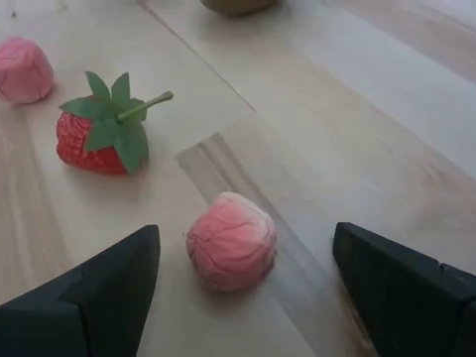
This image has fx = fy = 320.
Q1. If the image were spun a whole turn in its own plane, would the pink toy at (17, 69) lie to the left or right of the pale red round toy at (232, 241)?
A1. left

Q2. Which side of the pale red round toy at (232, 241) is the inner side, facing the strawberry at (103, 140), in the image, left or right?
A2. left

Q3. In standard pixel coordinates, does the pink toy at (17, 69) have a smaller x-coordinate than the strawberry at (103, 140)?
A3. yes

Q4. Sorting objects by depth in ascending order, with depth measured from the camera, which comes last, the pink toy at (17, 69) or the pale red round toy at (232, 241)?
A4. the pink toy

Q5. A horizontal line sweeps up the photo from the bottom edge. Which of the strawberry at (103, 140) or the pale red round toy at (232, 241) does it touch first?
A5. the pale red round toy

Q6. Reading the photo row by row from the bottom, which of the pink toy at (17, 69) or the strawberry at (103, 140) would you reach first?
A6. the strawberry

